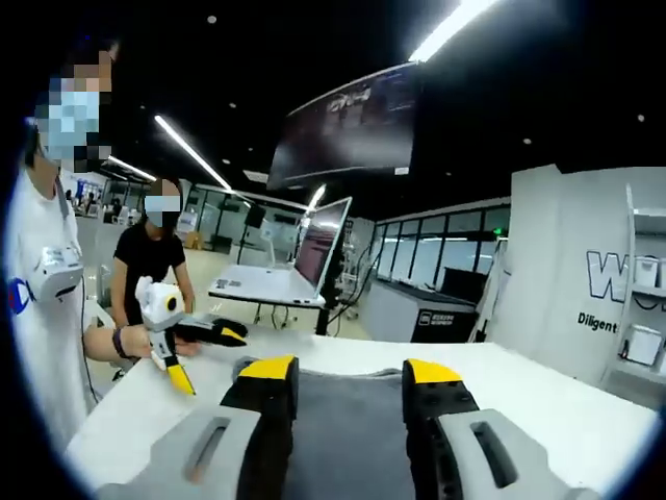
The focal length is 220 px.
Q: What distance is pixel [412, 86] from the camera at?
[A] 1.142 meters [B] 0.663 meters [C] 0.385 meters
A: C
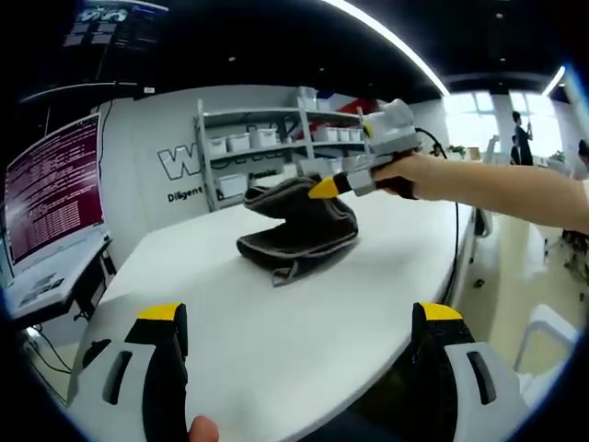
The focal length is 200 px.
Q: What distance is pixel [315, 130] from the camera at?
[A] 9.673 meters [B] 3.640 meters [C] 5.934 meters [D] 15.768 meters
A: B
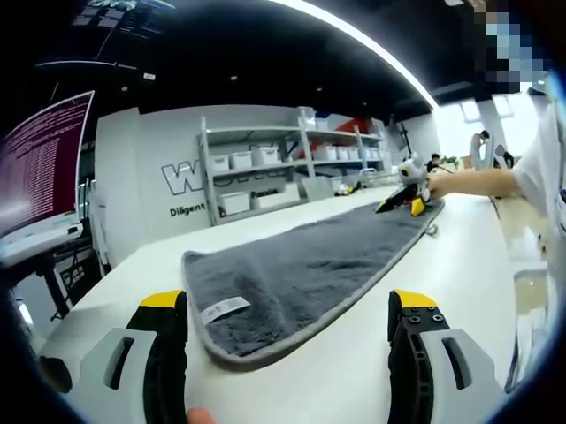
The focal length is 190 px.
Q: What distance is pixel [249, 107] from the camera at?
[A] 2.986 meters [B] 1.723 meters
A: A
